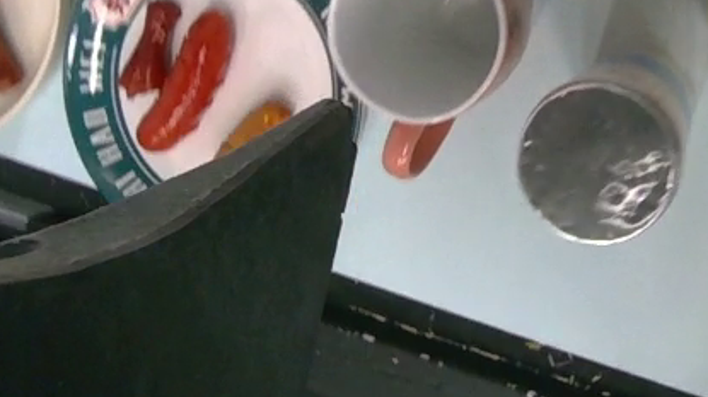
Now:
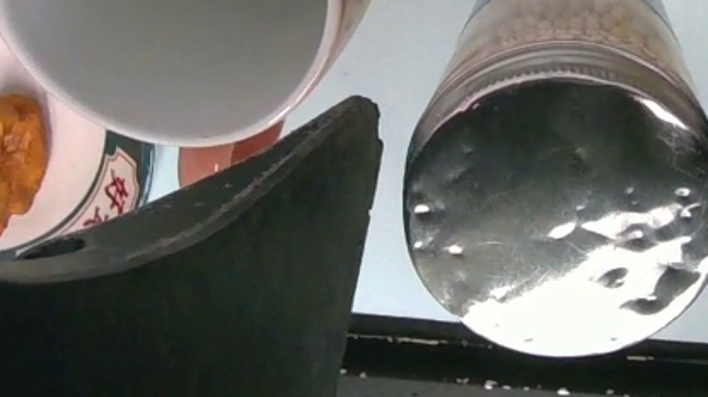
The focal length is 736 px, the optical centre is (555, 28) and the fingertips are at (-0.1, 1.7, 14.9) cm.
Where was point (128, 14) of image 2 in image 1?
[384, 50]
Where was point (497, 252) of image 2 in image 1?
[560, 173]
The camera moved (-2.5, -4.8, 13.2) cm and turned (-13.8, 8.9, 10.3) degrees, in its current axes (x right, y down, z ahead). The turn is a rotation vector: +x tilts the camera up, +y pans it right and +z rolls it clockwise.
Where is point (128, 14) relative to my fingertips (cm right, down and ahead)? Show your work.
In image 1: (384, 50)
Lens distortion: small
Without the rotation = (384, 50) rotated by (13.8, -8.9, -10.3) degrees = (245, -89)
Disparity in x = 245 - 128 = 117 px
Pixels from centre = 245 - 555 = -310 px
Depth = (focal length * move right - pixels from centre * move ahead) / disparity = (736 * (-2.5) - (-310) * 13.2) / 117 = (-1840 - (-4092)) / 117 = 2252 / 117 = 19.2 cm
Right of the camera = (x - centre x) * depth / focal length = (128 - 555) * 19.2 / 736 = -11.1 cm
Down from the camera = (y - centre y) * depth / focal length = (14 - 28) * 19.2 / 736 = -0.4 cm
Offset = (right, down, depth) - fingertips = (-11.1, -0.4, 19.2) - (-0.1, 1.7, 14.9) = (-11.0, -2.1, 4.3) cm
Would the fingertips close on that exact spot? no
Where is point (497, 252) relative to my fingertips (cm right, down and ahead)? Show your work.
In image 1: (560, 173)
Lens distortion: small
Without the rotation = (560, 173) rotated by (13.8, -8.9, -10.3) degrees = (456, 2)
Disparity in y = 2 - 252 = -250 px
Pixels from centre = 2 - 28 = -26 px
Depth = (focal length * move down - pixels from centre * move ahead) / disparity = (736 * (-4.8) - (-26) * 13.2) / (-250) = (-3532.8 - (-343.2)) / (-250) = -3189.6 / (-250) = 12.8 cm
Right of the camera = (x - centre x) * depth / focal length = (497 - 555) * 12.8 / 736 = -1.0 cm
Down from the camera = (y - centre y) * depth / focal length = (252 - 28) * 12.8 / 736 = 3.9 cm
Offset = (right, down, depth) - fingertips = (-1.0, 3.9, 12.8) - (-0.1, 1.7, 14.9) = (-0.9, 2.2, -2.1) cm
Would the fingertips close on that exact spot? maybe
